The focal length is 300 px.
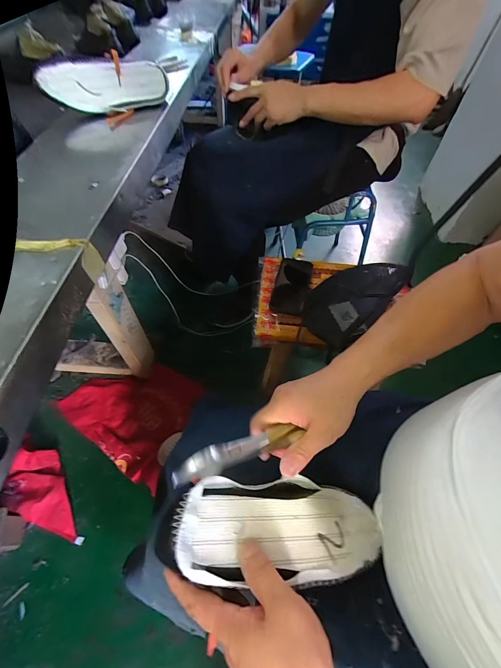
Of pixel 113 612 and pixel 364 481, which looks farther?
pixel 113 612

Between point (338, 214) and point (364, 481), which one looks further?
point (338, 214)

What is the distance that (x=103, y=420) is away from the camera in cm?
92.4

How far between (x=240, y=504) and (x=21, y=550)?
809mm

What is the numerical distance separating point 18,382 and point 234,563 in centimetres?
28.6

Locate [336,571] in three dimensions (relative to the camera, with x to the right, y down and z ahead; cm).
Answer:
(8.4, 23.3, 29.0)

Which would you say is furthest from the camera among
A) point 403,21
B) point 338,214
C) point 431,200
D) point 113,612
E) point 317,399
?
point 431,200

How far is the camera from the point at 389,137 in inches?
29.27

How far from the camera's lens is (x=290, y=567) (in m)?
0.279

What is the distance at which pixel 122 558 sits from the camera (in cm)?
75.6

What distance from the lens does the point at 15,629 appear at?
0.660m

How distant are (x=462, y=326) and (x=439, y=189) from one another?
5.125 ft

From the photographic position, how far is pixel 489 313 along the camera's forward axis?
33.7 cm

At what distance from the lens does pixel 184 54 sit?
1002mm

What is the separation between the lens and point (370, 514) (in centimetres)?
36.1

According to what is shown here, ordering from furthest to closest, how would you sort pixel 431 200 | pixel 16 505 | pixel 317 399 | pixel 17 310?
pixel 431 200
pixel 16 505
pixel 17 310
pixel 317 399

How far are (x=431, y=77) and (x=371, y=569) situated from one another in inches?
32.92

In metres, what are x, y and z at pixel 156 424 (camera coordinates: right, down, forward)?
(-0.296, 0.284, 0.929)

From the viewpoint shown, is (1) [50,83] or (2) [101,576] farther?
(2) [101,576]

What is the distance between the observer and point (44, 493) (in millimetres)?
791

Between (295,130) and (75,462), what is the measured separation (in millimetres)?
1089

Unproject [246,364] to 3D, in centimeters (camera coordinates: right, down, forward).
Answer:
(-1.7, 11.5, 110.4)

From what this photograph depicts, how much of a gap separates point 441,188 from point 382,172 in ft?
3.115
